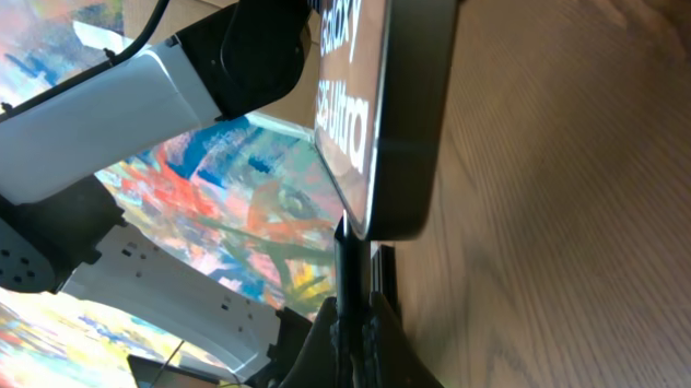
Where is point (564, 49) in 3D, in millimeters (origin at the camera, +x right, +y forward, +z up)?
(187, 301, 123)

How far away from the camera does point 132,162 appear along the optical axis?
945mm

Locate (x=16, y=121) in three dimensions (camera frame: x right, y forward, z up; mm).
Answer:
(-212, 225, 47)

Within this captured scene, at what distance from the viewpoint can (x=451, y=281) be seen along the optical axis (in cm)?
36.9

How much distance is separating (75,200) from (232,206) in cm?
75.3

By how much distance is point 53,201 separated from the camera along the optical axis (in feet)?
0.89

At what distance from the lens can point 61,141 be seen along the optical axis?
0.23m

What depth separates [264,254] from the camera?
1.17 meters

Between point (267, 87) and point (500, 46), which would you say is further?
point (500, 46)

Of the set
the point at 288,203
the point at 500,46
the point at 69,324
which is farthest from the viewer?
the point at 69,324

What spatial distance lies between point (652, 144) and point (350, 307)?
0.22 metres

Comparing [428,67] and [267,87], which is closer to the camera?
[428,67]

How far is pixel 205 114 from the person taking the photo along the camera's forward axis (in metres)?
0.23

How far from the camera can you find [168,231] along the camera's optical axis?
1119 millimetres

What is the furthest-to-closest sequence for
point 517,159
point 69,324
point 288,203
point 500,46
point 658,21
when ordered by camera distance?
point 69,324, point 288,203, point 500,46, point 517,159, point 658,21

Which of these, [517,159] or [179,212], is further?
[179,212]

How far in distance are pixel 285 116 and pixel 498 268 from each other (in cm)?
63.3

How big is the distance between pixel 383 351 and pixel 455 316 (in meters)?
0.31

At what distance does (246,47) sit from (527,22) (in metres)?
0.32

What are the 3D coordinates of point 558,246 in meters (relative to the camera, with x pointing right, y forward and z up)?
(0.149, 0.248, -0.037)

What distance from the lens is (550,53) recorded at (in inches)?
12.56

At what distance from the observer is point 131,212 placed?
1.07 m

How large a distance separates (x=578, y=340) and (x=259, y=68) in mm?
252
